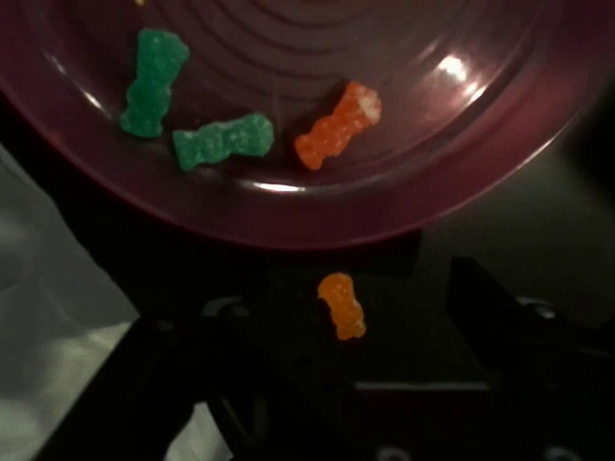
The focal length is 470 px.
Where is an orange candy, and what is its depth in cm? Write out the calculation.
Location: (341, 307)
Opposite edges: (328, 311), (359, 301)
Span in pixels = sqrt((359 - 328)^2 + (311 - 301)^2) = 33 px
Actual span ≈ 1.2 cm
Depth = focal length * actual span / span in pixels = 470 * 1.2 / 33 = 17.1 cm
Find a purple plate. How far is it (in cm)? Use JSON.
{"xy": [270, 220], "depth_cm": 14.6}
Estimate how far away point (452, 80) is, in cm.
14.9
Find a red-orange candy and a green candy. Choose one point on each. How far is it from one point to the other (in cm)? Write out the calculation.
Red-orange candy: at (339, 124), depth ≈ 14.3 cm
Green candy: at (154, 83), depth ≈ 13.1 cm
Difference in the image plane ≈ 5.4 cm
Depth difference = 14.3 - 13.1 = 1.2 cm
Total distance = sqrt(difference in the image plane^2 + depth difference^2) = sqrt(5.4^2 + 1.2^2) = 5.5 cm
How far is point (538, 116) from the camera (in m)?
0.14
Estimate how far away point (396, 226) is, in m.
0.15
